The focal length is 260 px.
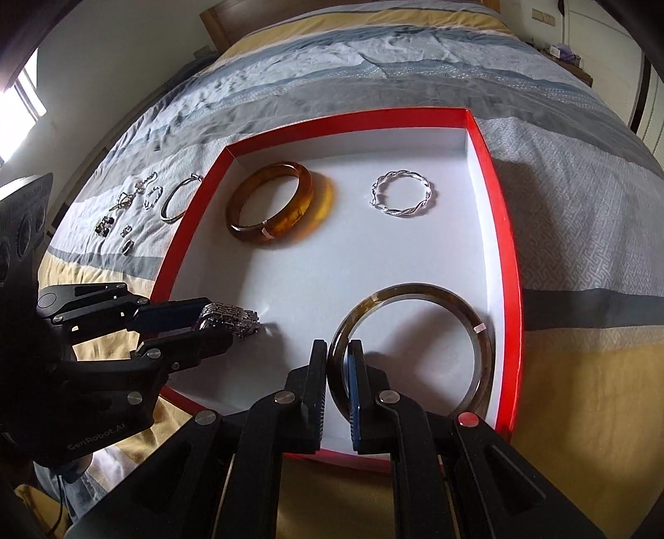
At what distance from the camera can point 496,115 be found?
17.9cm

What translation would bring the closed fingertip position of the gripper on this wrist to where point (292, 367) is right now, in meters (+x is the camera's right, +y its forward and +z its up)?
(-0.025, 0.002, -0.010)

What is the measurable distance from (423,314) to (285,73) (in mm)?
572

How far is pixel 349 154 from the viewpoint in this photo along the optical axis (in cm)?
18.4

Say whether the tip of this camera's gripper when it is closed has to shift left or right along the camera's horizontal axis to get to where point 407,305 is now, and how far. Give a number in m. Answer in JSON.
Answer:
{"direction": "right", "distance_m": 0.035}

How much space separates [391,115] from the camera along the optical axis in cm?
15.0

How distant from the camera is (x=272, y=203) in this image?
19.0 cm

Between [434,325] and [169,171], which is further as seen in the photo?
[169,171]

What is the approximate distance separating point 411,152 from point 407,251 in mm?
85

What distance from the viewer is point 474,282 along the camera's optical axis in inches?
4.83

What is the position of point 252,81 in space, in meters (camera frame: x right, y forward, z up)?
(-0.204, 0.446, 0.481)

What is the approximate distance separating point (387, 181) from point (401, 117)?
50mm

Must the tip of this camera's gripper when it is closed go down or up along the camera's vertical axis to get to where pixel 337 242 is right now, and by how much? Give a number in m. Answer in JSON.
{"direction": "up", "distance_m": 0.061}

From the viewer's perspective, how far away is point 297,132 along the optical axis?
0.582ft

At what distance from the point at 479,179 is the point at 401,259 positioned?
7.2 cm

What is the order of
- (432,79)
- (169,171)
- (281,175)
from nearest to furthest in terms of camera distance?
(281,175) → (432,79) → (169,171)

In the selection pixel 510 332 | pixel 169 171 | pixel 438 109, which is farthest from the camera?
pixel 169 171

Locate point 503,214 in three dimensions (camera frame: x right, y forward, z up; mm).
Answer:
(75, 96, 31)

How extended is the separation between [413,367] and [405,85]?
322mm

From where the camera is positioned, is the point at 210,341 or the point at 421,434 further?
the point at 210,341

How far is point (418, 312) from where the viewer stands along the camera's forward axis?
0.413ft

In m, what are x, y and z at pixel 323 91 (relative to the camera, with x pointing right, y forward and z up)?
(-0.021, 0.285, 0.268)

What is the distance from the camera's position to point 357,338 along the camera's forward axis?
0.129m

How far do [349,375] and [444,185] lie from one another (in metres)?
0.135

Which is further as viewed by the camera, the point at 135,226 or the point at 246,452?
the point at 135,226

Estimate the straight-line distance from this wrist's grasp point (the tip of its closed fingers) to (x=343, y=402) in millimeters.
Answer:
28

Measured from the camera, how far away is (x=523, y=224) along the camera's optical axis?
4.96 inches
